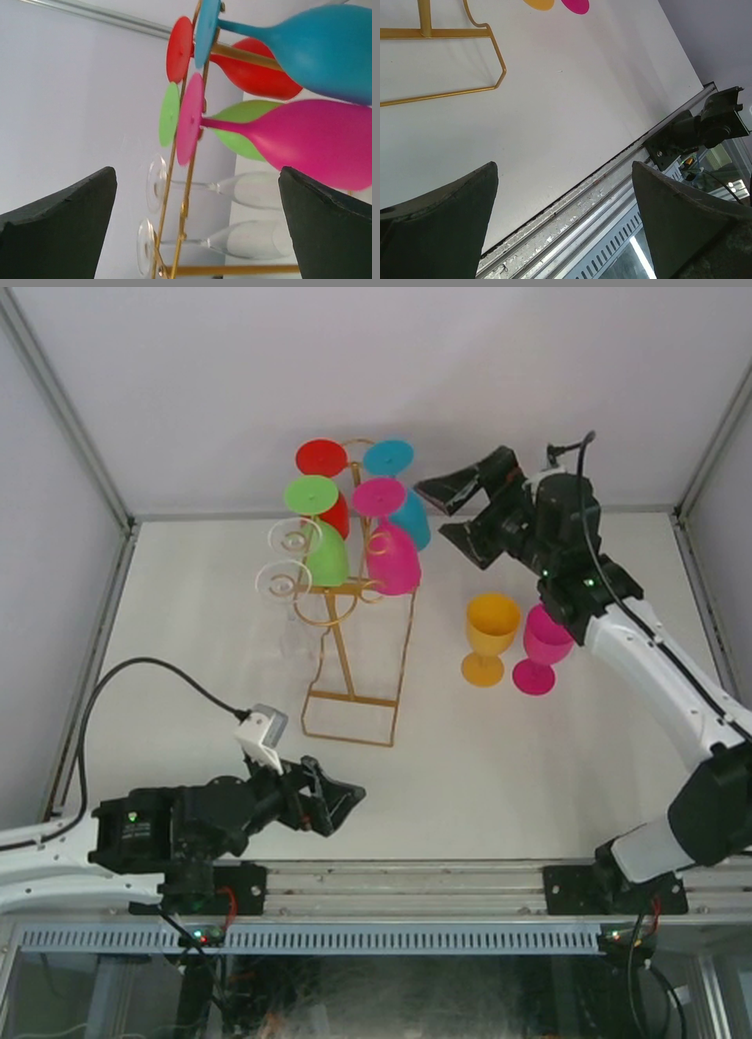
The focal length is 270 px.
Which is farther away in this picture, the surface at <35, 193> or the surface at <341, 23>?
The surface at <35, 193>

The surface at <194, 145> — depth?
~196mm

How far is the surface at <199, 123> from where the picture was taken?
~203mm

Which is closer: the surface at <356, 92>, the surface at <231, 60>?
The surface at <356, 92>

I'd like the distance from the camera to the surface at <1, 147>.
~680mm

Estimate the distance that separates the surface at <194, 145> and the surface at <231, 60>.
~164mm

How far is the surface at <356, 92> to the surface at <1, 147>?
~752mm

